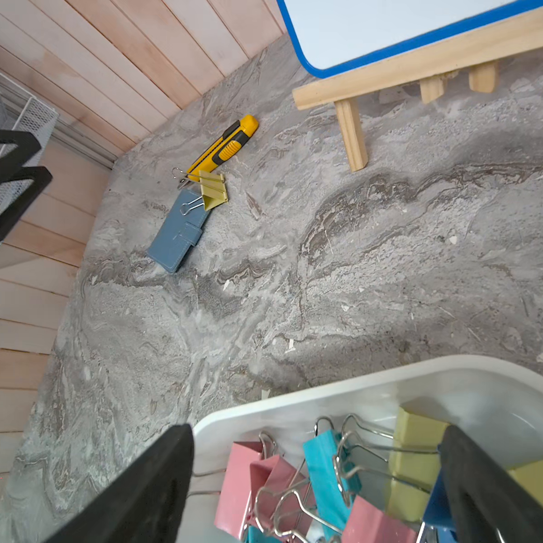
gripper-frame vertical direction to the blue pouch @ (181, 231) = down
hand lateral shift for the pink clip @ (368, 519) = right by 3 centimeters
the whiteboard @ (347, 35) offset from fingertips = right by 2 centimeters, up by 13 centimeters, forward by 19 centimeters
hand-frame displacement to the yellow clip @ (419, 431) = right by 6 centimeters, down by 7 centimeters, forward by 5 centimeters
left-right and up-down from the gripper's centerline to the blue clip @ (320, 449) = right by 0 centimeters, down by 10 centimeters
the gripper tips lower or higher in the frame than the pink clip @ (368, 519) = higher
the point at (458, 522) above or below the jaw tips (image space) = below
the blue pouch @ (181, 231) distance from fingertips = 39 centimeters
